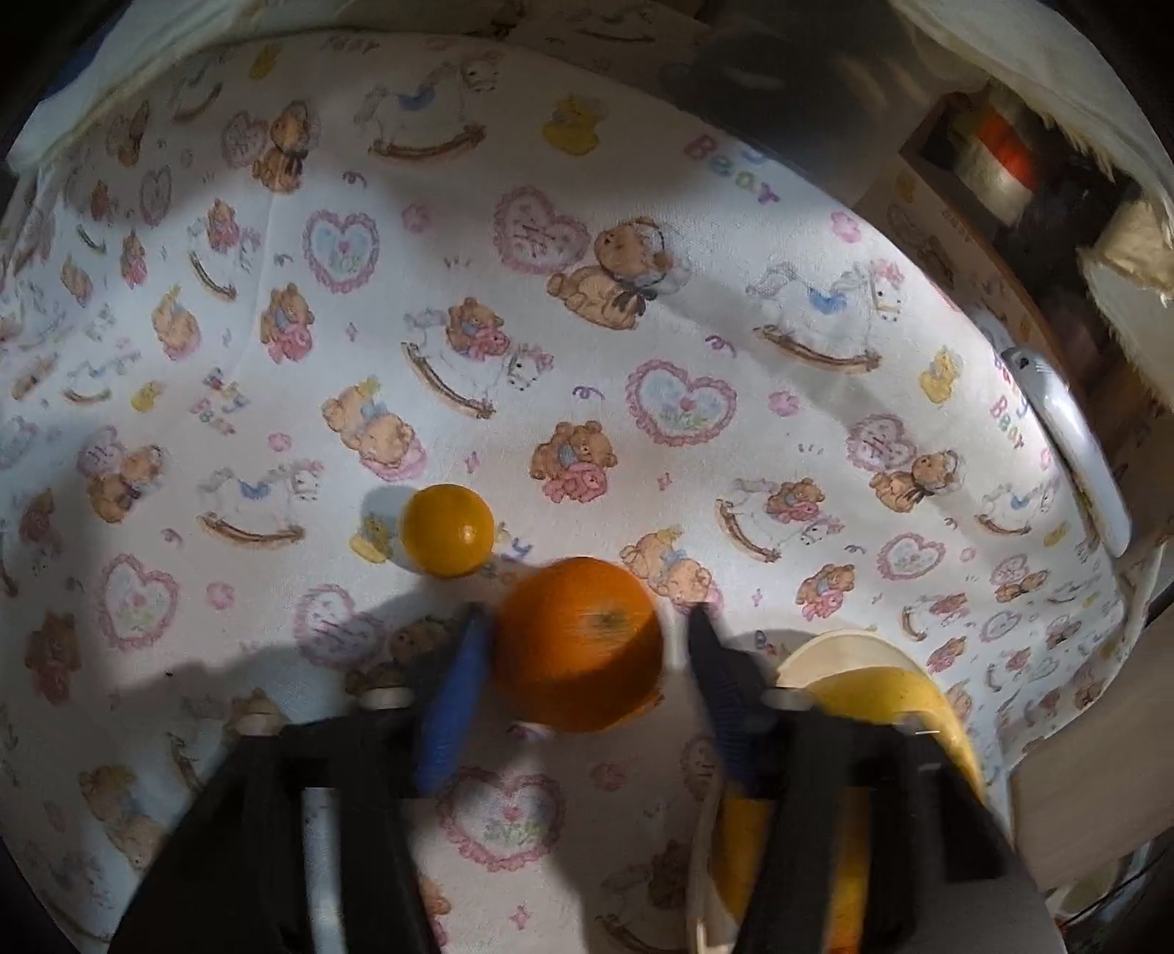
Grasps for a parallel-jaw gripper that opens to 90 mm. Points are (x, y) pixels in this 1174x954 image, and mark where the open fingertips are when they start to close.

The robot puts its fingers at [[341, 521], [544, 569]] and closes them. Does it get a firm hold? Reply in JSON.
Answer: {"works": true}

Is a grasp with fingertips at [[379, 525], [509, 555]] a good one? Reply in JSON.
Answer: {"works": true}

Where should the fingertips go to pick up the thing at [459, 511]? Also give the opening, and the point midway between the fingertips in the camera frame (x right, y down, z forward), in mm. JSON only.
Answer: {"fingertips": [[381, 528], [506, 562]], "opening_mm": 43, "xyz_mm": [-46, 17, 140]}

